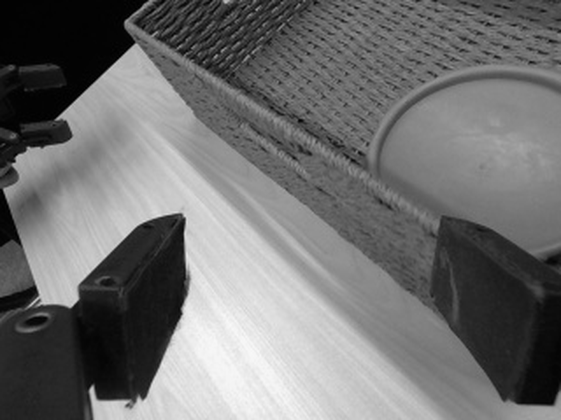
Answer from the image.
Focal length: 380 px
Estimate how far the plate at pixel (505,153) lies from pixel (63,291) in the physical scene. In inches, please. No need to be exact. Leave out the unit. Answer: 16
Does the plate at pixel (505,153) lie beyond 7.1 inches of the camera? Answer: Yes
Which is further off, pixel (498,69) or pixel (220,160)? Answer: pixel (220,160)
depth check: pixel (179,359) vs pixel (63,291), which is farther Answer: pixel (63,291)
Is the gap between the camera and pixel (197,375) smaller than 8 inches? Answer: No
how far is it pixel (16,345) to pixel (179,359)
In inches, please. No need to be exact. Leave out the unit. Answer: 10
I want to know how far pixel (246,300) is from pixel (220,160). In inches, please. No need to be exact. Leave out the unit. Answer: 6
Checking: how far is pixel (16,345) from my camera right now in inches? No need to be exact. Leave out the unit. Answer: 2
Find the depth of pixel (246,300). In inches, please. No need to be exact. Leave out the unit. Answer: 12
